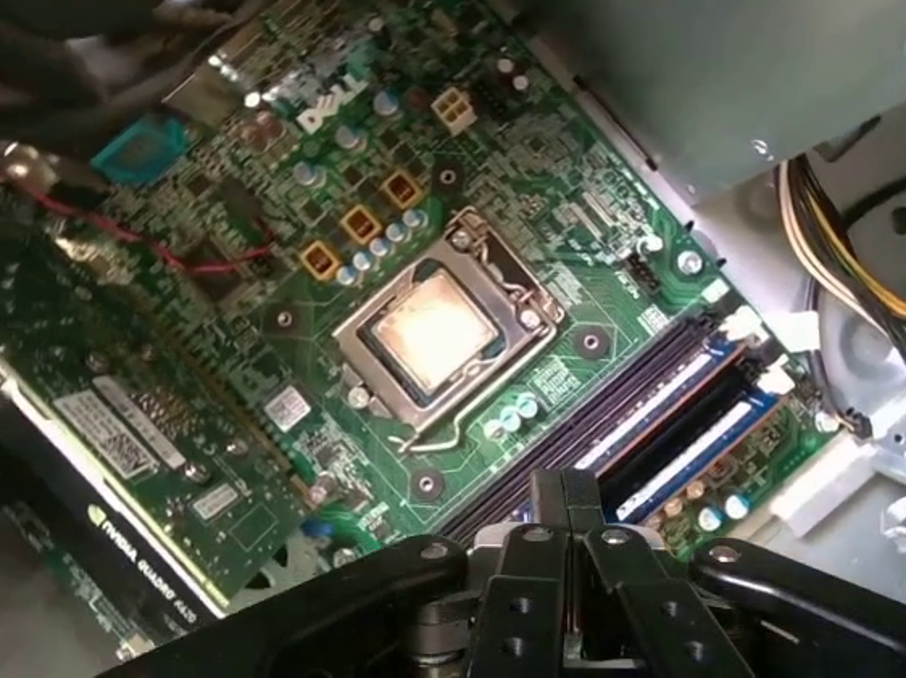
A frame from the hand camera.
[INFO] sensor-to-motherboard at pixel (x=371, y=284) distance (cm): 22
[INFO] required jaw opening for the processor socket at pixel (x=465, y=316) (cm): 7
